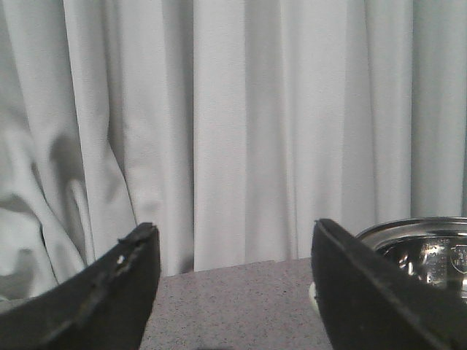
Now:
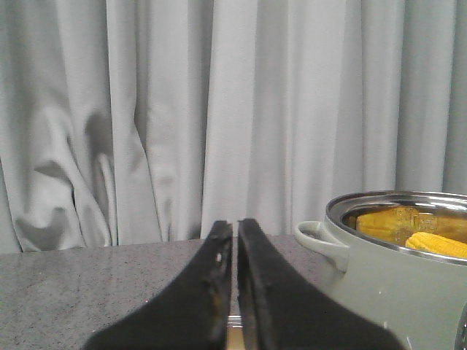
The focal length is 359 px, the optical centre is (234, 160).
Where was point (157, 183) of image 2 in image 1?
[140, 211]
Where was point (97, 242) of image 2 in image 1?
hidden
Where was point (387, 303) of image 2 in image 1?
out of view
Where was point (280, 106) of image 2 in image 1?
[277, 113]
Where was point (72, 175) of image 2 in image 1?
[38, 209]
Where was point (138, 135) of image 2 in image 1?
[114, 157]
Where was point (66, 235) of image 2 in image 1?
[36, 280]
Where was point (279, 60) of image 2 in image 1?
[273, 60]
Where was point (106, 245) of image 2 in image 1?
hidden
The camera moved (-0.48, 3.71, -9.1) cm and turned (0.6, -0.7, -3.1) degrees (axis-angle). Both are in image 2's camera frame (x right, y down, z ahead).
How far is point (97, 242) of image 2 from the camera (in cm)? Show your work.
Same point in image 1: hidden, so can't triangulate
Depth by eye: about 65.7 cm
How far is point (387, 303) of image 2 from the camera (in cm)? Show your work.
Same point in image 1: out of view, so can't triangulate
Depth by eye: about 29.5 cm
